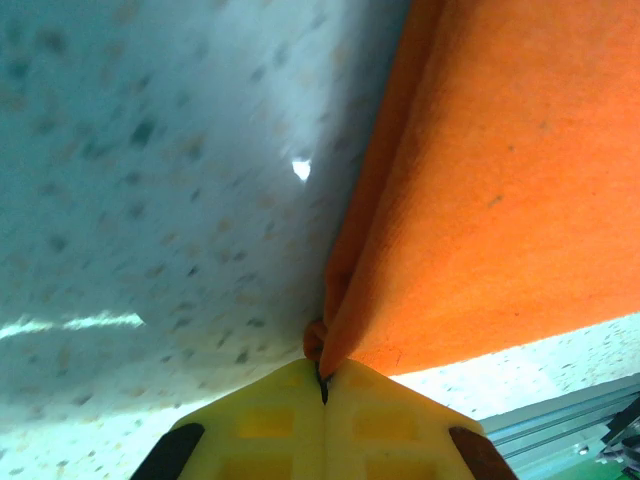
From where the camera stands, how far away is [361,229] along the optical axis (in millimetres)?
72

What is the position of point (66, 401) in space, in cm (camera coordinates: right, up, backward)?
(-4.9, -3.1, -7.4)

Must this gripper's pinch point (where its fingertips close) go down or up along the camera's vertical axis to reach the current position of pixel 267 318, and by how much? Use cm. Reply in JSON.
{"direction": "up", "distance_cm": 1.7}

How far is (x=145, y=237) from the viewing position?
0.06 m

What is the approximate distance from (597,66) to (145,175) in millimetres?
78

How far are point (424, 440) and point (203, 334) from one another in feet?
0.15

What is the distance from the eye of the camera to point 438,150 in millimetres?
65

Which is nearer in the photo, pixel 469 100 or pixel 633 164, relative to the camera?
pixel 469 100

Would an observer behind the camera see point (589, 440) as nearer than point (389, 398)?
No

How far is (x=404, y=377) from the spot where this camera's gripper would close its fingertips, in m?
0.04

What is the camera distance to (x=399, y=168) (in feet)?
0.21

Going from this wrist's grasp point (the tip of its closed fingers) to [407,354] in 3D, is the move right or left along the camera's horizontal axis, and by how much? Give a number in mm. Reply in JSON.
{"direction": "right", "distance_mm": 22}

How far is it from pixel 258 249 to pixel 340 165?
0.02 m

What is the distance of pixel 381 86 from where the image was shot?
6.1 centimetres

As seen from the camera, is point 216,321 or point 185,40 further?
point 216,321

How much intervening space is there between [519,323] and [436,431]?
7.3cm

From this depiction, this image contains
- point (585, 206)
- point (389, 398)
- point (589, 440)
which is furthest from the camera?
point (589, 440)

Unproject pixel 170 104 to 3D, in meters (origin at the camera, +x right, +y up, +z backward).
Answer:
(-0.020, 0.018, -0.051)

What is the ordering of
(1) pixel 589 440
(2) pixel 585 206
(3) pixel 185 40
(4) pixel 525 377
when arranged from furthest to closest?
(1) pixel 589 440
(4) pixel 525 377
(2) pixel 585 206
(3) pixel 185 40

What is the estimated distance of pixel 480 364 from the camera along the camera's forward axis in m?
0.14

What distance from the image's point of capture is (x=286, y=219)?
0.07m

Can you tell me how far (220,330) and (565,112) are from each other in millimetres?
78

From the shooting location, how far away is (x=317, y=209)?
2.78 inches

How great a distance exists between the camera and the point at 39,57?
43 mm

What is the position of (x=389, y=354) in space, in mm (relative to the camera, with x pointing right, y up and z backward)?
(18, -30, -100)

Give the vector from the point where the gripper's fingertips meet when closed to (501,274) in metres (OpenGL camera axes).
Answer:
(0.044, 0.026, -0.003)
